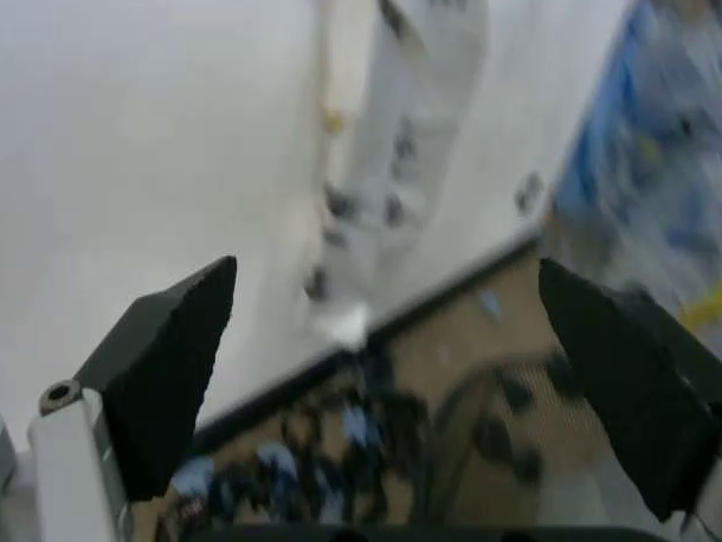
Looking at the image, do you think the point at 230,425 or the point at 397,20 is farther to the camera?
the point at 230,425

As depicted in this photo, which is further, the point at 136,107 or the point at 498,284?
the point at 498,284

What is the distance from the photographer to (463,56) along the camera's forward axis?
1.333 ft

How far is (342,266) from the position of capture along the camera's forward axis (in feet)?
1.245

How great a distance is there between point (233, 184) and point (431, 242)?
345 millimetres

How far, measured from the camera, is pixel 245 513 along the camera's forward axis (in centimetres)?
47.7

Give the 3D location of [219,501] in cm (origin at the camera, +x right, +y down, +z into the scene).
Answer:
(-17.8, 21.8, 47.6)

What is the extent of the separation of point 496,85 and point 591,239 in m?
0.672

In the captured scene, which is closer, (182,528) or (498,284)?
(182,528)

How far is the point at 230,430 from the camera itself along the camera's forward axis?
0.508 metres

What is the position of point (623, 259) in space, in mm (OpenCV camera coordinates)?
(643, -21, 937)

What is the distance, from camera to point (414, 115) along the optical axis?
42.0 centimetres

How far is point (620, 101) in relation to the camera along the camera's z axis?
956mm

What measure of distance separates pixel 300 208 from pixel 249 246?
0.184ft

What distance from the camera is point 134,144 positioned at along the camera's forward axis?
0.261 metres

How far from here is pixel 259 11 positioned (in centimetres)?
26.6

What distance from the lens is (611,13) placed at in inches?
23.18

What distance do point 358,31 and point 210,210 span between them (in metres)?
0.161

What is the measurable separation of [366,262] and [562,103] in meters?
0.445

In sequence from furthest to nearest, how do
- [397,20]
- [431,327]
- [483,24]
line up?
1. [431,327]
2. [483,24]
3. [397,20]

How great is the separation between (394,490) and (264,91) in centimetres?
42.9

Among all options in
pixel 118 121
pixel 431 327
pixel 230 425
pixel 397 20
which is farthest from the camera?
pixel 431 327

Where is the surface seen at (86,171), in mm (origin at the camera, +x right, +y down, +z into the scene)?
(-186, -51, 253)
